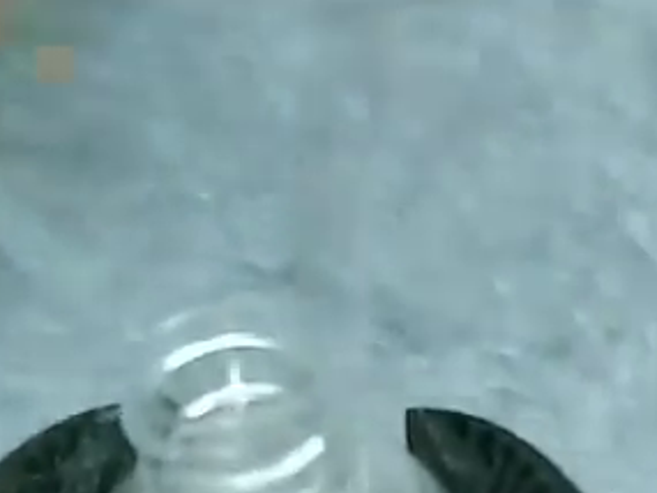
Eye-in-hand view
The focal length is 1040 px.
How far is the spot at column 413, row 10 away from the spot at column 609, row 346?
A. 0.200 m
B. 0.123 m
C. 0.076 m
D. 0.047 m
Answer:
C. 0.076 m
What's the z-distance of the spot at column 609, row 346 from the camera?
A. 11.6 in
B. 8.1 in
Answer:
B. 8.1 in
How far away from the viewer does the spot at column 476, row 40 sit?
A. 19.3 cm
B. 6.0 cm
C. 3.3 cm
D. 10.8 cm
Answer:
A. 19.3 cm
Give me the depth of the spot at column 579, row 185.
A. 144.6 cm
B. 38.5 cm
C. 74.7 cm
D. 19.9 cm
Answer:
D. 19.9 cm
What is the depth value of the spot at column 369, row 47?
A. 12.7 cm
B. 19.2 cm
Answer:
B. 19.2 cm
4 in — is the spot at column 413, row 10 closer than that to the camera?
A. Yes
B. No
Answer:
B. No
